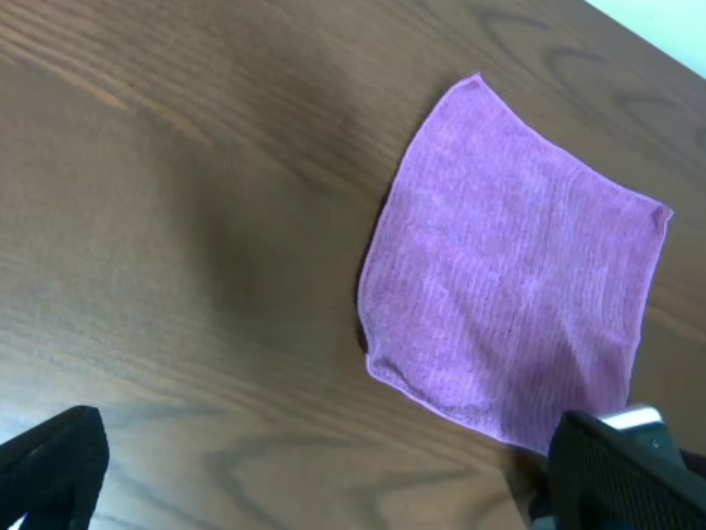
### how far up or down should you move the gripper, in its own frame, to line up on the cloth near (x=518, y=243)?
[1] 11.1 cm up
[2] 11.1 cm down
[2]

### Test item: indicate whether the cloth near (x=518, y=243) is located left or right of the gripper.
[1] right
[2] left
[1]

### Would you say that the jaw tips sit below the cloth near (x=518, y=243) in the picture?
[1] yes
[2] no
[1]

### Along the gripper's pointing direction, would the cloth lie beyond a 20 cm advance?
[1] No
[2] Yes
[2]

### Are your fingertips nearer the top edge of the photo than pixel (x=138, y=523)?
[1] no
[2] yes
[2]

